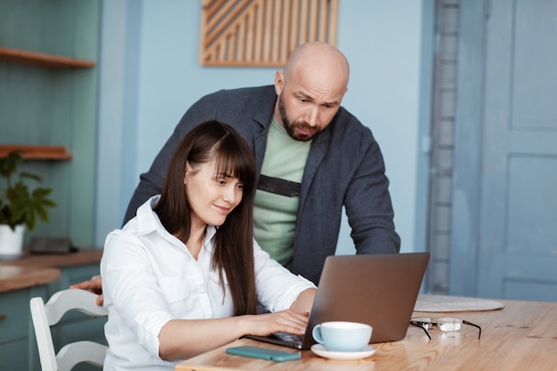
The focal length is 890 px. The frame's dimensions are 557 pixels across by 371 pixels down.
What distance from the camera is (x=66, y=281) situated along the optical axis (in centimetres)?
381

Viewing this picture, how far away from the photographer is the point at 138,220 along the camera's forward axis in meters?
2.05

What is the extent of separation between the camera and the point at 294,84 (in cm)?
247

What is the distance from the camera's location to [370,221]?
263 centimetres

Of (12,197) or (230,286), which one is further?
(12,197)

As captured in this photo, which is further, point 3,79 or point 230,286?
point 3,79

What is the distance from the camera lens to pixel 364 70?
398cm

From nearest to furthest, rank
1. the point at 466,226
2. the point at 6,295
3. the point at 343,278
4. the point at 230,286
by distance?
the point at 343,278 → the point at 230,286 → the point at 6,295 → the point at 466,226

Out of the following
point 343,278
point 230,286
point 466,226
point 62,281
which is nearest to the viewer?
point 343,278

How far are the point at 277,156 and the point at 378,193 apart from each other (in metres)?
0.33

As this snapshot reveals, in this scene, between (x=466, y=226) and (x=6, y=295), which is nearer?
(x=6, y=295)

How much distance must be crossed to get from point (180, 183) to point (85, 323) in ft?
5.89

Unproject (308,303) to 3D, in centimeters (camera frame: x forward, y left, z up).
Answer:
(215, -7, -29)

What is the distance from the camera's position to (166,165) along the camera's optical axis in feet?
8.47

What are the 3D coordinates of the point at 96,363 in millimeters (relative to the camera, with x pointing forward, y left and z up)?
(2328, 476, -466)

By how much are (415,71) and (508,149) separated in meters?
0.73

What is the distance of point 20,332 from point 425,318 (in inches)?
68.4

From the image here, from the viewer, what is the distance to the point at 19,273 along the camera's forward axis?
3.26 meters

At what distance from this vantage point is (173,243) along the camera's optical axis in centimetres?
208

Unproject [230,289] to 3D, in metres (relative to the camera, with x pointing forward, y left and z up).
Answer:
(2.20, 0.12, -0.26)

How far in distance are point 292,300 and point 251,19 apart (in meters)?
2.27

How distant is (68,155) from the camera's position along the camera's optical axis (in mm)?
4309

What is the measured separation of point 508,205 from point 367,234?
1.93m
